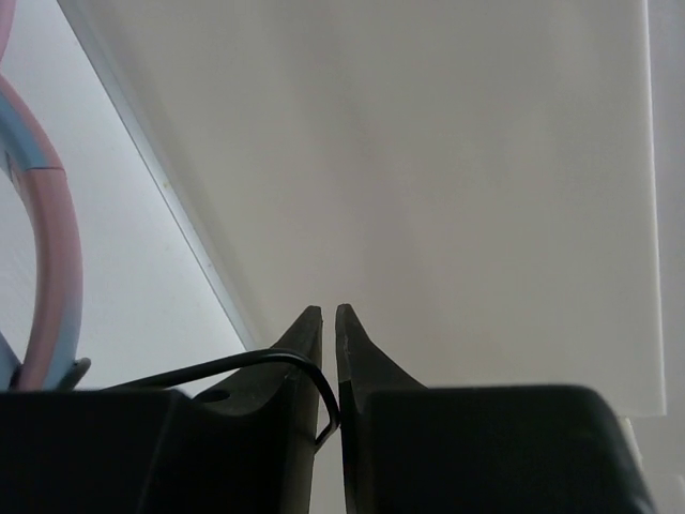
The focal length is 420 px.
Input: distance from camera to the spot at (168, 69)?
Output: about 49.6 cm
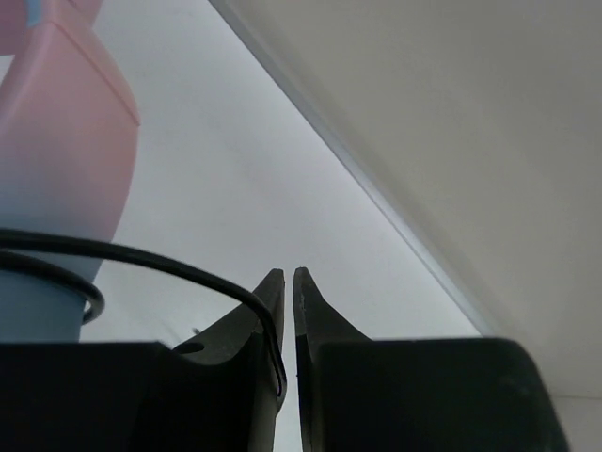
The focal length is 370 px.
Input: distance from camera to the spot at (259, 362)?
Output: about 6.0 cm
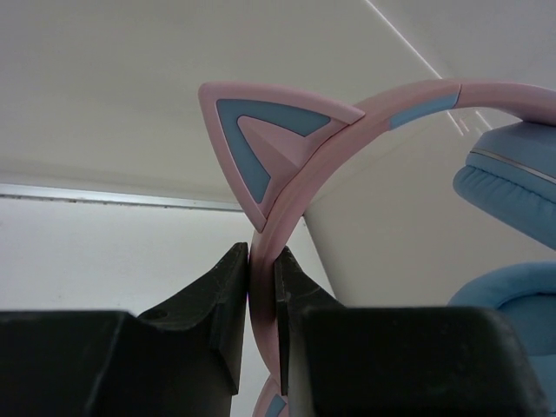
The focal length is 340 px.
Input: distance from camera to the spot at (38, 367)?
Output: about 3.0 cm
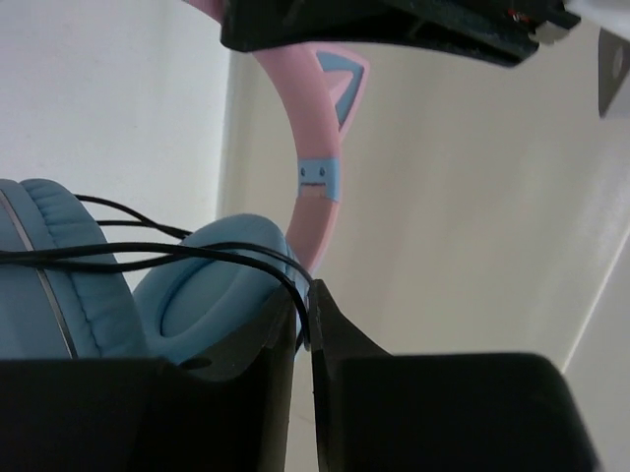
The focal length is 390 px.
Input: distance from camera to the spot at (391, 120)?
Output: about 51.1 cm
